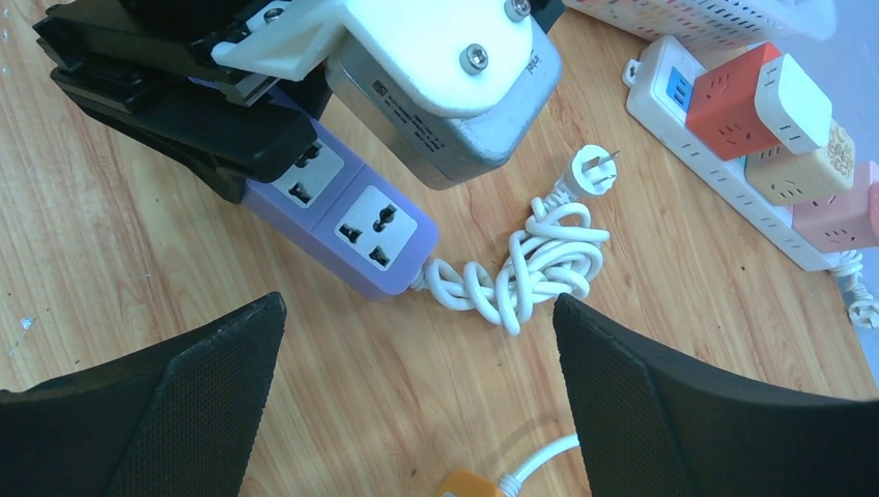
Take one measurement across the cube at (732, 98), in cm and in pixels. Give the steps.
Real size: about 8.1 cm
Opposite edges: (732, 159), (733, 59)
Size in pixels = sqrt((733 - 732)^2 + (159 - 59)^2) = 100 px
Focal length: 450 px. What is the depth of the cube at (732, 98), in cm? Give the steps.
Depth = focal length * real size / size in pixels = 450 * 8.1 / 100 = 36.5 cm
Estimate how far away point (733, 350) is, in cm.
40.0
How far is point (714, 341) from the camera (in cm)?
39.0
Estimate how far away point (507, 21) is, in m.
0.091
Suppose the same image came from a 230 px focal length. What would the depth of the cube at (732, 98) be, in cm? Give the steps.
Depth = focal length * real size / size in pixels = 230 * 8.1 / 100 = 18.6 cm
